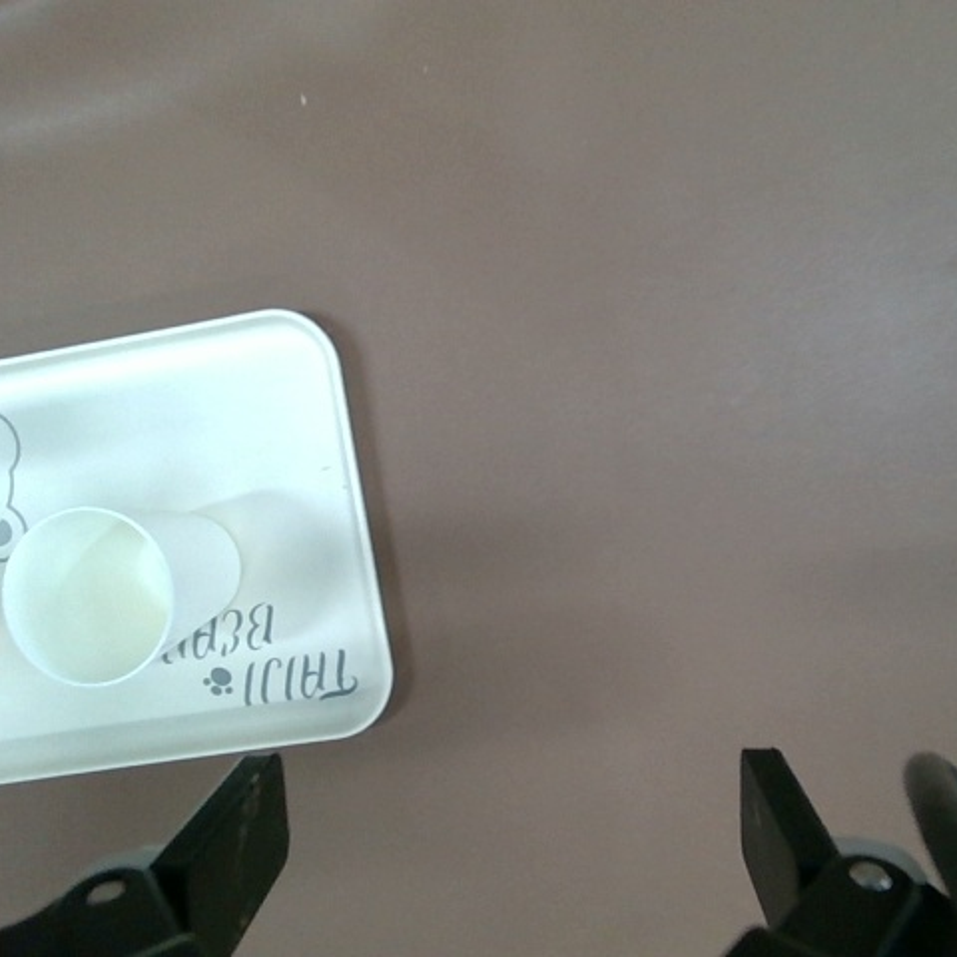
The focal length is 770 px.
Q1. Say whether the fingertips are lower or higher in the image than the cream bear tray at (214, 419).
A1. lower

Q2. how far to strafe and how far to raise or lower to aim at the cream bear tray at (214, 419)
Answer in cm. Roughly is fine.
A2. left: 17 cm, up: 6 cm

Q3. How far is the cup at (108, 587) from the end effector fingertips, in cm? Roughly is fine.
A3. approx. 29 cm

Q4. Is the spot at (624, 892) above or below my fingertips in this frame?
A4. below

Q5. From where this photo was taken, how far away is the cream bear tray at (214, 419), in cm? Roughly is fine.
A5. approx. 39 cm

